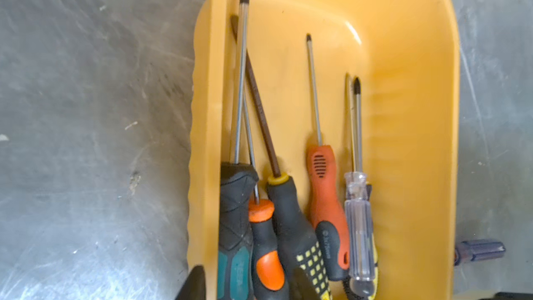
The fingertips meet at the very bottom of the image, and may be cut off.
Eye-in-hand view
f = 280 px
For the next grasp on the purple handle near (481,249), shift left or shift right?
Right
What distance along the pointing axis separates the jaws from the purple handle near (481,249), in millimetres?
About 141mm
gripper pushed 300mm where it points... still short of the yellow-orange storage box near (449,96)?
No
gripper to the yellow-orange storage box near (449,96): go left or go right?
Right
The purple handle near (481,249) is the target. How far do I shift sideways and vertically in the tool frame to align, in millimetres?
244mm to the right and 152mm down
